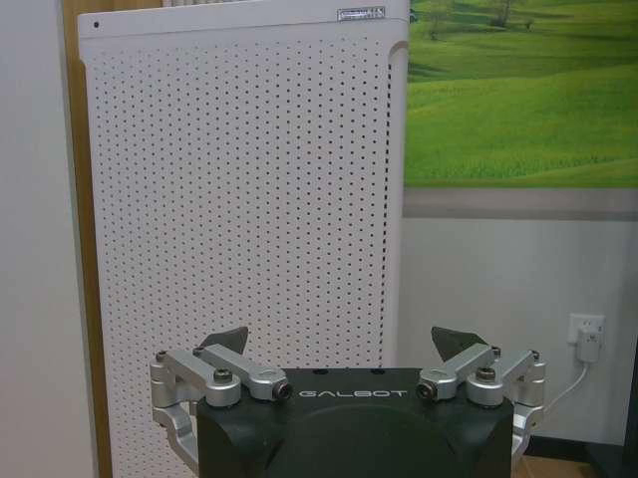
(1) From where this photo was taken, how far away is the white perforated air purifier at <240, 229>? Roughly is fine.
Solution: About 0.65 metres from the camera.
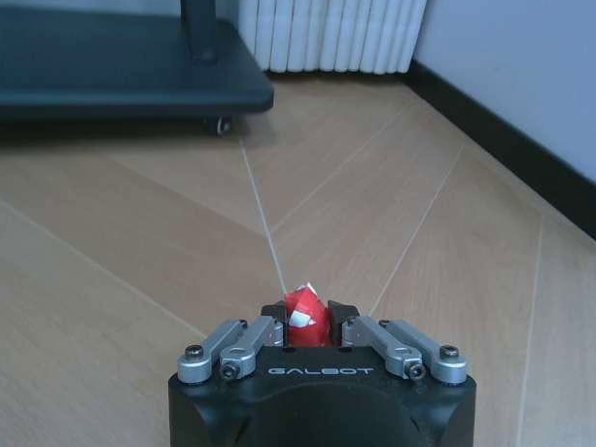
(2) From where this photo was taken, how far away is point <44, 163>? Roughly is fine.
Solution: About 0.48 metres from the camera.
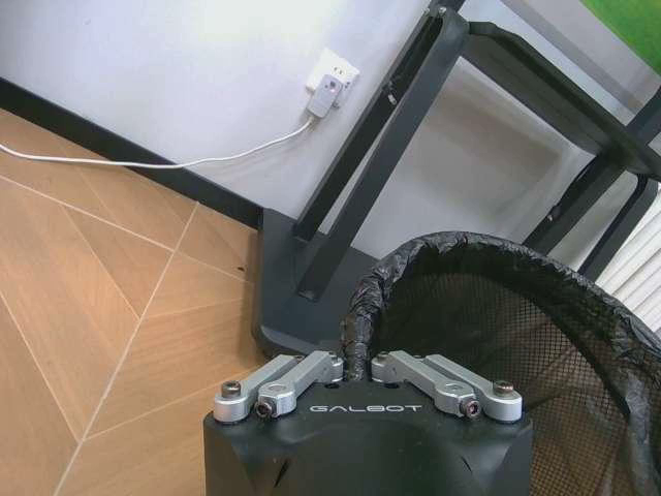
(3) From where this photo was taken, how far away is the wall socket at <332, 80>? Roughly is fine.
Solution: About 0.83 metres from the camera.
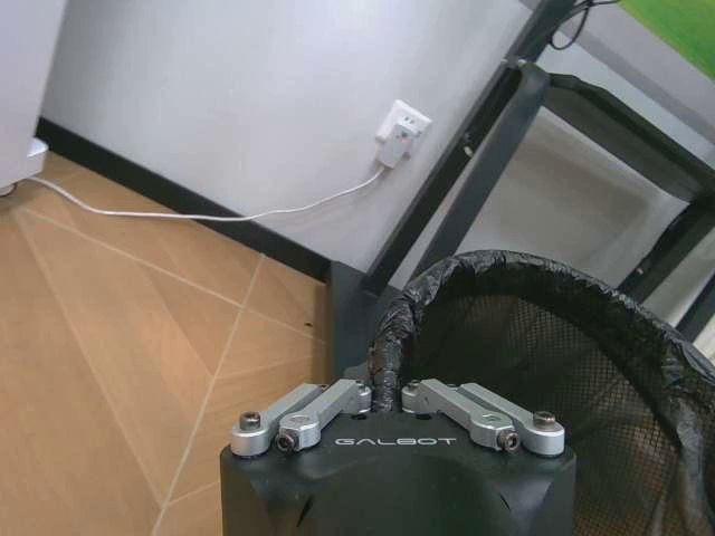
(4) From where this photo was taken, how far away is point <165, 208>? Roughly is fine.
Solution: About 0.94 metres from the camera.
